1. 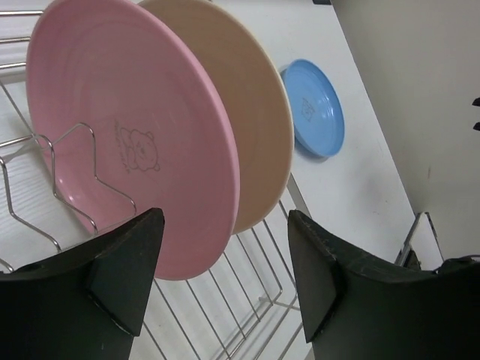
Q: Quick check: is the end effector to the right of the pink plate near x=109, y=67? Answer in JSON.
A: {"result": true}
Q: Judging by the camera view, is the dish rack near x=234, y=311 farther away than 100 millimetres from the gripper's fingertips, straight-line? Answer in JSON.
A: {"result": true}
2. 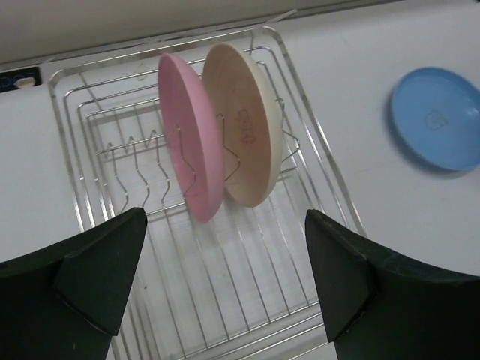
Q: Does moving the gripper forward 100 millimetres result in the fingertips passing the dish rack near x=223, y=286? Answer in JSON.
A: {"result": true}
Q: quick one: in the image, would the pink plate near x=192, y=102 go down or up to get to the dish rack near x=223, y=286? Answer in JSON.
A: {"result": "down"}
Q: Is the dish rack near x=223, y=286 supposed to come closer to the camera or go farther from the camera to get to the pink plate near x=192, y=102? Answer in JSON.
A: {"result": "closer"}
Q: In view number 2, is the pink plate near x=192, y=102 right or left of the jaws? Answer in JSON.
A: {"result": "left"}
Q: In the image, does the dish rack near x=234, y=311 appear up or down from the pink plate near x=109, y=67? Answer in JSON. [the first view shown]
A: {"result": "down"}
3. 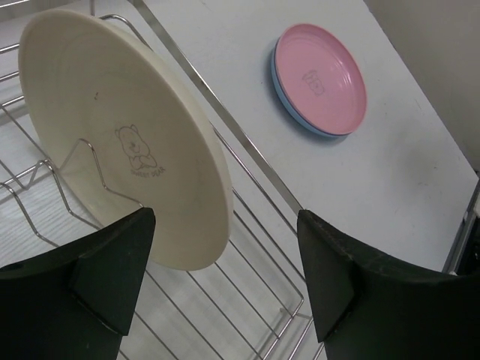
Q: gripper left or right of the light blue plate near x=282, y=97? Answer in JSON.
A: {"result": "left"}
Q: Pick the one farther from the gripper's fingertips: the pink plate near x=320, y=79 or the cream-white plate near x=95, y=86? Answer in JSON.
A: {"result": "pink plate"}
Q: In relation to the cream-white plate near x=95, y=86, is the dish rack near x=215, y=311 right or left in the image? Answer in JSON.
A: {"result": "right"}
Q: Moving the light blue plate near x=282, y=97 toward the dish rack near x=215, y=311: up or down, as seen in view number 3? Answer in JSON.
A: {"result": "down"}
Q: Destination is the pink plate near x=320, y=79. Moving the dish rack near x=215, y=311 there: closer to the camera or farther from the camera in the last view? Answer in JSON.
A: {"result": "farther"}
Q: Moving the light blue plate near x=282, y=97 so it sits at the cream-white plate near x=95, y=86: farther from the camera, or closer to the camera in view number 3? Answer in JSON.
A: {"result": "closer"}
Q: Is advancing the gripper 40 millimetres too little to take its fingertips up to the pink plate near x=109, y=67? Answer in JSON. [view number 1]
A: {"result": true}
